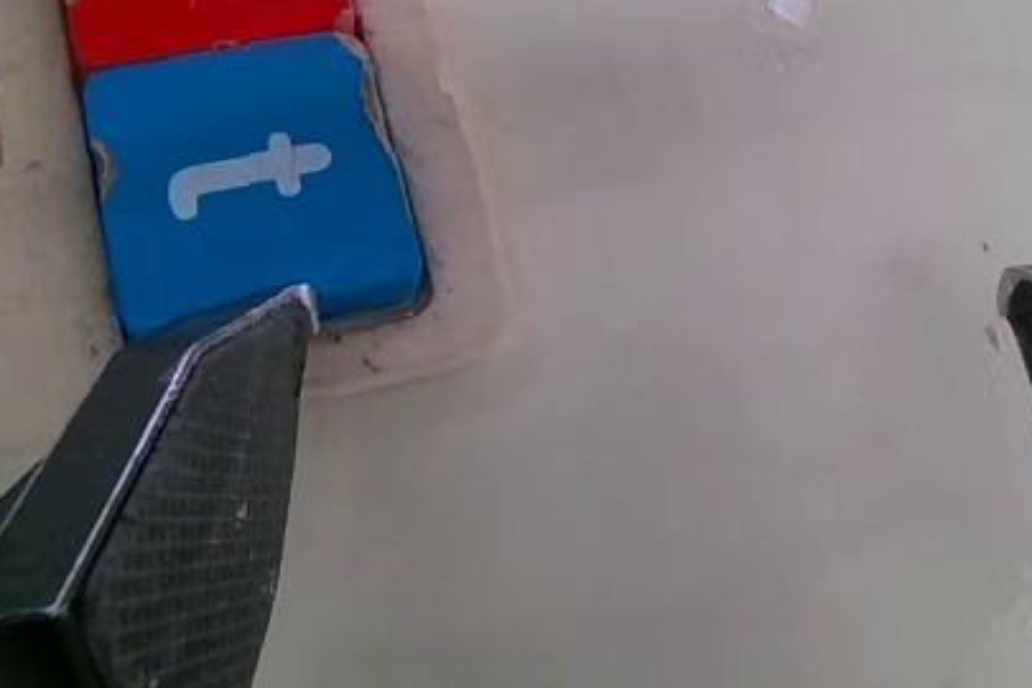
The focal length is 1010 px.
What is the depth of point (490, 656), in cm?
9.9
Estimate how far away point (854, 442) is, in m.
0.12
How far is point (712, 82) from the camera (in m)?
0.13
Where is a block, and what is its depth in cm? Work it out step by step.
Location: (245, 161)
Edges: (103, 213), (397, 166)
Apparent span = √((397 − 103)² + (213 − 166)²) = 298 px
True span ≈ 3.1 cm
Depth = focal length × true span / apparent span = 1010 × 3.1 / 298 = 10.5 cm
